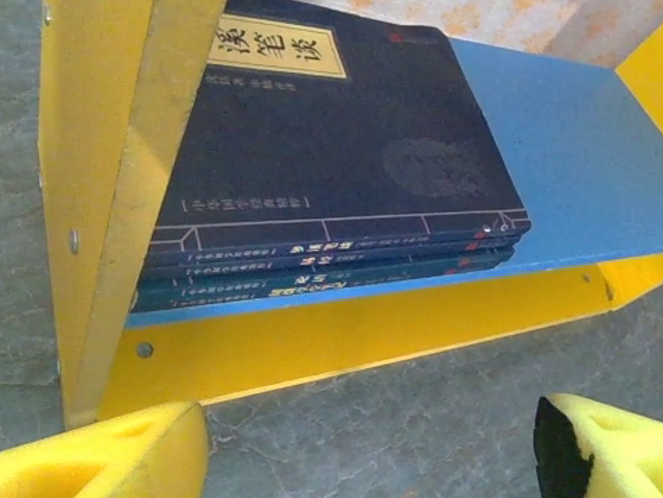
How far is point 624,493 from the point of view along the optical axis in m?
0.06

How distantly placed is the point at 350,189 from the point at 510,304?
12.02 inches

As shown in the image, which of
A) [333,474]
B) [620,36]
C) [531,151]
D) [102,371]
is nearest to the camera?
[102,371]

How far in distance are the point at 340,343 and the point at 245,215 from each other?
0.21 metres

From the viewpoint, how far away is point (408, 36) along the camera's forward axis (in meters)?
0.29

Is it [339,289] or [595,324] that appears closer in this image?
[339,289]

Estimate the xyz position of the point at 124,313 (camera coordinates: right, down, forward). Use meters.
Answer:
(-0.071, 0.022, 0.195)

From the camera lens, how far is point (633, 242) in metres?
0.36

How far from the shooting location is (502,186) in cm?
26.6

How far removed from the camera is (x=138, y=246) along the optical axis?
0.16 metres

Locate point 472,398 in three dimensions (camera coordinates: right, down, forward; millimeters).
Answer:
(109, 115, 422)

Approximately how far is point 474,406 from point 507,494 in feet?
0.21

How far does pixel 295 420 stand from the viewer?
35.6 cm

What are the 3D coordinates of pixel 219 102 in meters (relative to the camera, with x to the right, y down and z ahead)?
(-0.044, -0.058, 0.217)

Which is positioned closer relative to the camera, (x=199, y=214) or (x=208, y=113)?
(x=199, y=214)

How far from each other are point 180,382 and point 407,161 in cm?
19.0

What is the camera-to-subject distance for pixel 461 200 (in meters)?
0.25

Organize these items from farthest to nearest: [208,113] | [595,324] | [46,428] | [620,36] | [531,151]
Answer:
1. [620,36]
2. [595,324]
3. [531,151]
4. [46,428]
5. [208,113]

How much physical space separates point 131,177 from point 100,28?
0.04 meters

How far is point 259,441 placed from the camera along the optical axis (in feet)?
1.12

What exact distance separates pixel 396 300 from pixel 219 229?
0.26 meters

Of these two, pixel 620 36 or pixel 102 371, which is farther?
pixel 620 36

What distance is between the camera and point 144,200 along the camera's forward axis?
0.467 feet
